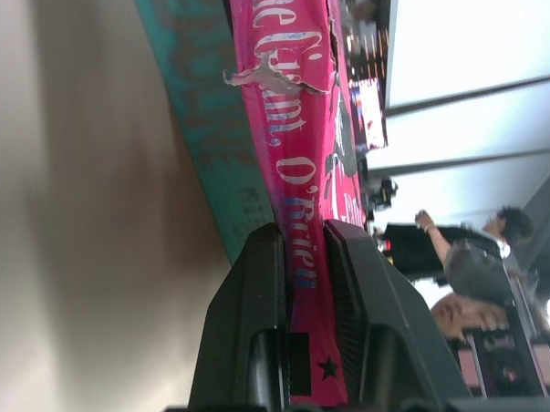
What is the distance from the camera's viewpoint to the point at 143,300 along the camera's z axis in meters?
0.111

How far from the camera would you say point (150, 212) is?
4.80 inches

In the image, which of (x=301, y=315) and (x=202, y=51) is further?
(x=202, y=51)

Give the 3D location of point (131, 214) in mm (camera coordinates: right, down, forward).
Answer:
(-45, 3, 112)

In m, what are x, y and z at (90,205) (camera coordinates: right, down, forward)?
(-0.050, 0.000, 0.096)

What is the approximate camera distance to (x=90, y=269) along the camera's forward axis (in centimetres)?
9.2

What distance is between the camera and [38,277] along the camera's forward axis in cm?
7.8

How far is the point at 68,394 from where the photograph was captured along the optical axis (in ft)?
0.263

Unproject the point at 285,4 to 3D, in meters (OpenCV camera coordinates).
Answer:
(0.003, -0.047, 0.083)

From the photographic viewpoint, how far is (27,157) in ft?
0.260

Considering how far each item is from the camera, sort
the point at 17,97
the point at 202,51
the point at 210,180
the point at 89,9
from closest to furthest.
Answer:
the point at 17,97 < the point at 89,9 < the point at 202,51 < the point at 210,180

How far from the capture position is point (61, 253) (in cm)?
8.4

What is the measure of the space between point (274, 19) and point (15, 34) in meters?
0.059

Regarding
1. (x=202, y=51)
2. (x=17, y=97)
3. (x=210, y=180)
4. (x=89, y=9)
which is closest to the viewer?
(x=17, y=97)

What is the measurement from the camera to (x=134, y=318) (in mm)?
106

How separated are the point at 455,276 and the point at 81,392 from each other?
16.0 cm

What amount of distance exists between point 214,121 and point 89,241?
0.072 m

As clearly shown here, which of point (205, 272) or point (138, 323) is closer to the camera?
point (138, 323)

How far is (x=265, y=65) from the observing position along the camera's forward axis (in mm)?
80

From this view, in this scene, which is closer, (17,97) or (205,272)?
(17,97)

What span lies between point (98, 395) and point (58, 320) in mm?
23

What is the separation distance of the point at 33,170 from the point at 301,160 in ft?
0.199

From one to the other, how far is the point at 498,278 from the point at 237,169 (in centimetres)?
13.9
